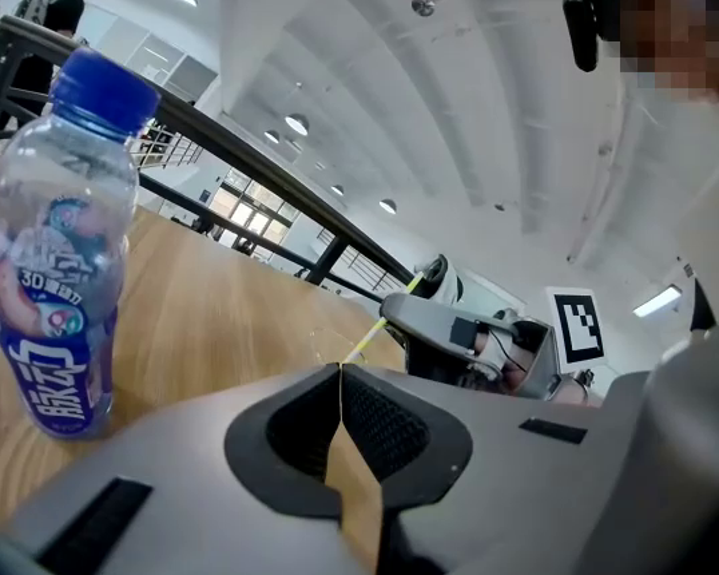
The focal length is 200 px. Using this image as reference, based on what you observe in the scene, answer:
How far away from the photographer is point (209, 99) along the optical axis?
257.5 centimetres

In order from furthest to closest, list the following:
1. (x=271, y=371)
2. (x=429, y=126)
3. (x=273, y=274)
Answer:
1. (x=429, y=126)
2. (x=273, y=274)
3. (x=271, y=371)

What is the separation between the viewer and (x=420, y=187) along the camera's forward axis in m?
5.446

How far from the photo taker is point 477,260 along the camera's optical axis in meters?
5.116

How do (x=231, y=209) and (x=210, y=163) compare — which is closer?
(x=210, y=163)

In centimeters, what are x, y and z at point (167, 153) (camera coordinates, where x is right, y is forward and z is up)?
(-361.8, 235.1, 252.8)

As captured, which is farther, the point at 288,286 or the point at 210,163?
the point at 210,163

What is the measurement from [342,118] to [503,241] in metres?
5.134

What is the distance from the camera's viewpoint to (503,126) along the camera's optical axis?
222.9 cm

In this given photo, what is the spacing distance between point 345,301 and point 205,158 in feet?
23.251

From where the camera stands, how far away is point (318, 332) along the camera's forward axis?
0.448 m

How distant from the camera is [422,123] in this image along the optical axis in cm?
317.1

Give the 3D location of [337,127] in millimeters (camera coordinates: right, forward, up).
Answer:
(-511, 4448, 4280)

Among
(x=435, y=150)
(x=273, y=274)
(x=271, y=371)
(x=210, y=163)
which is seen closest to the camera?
(x=271, y=371)

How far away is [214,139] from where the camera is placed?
375mm

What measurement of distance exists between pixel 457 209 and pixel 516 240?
172.4cm

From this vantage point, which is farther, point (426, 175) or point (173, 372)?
point (426, 175)

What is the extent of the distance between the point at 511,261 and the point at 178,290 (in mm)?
6078

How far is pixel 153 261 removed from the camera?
0.227 m

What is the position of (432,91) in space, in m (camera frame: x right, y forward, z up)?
(1.293, 2.389, 3.169)

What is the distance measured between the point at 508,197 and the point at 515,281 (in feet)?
7.309

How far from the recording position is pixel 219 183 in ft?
16.493

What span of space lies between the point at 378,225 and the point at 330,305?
633.0 centimetres
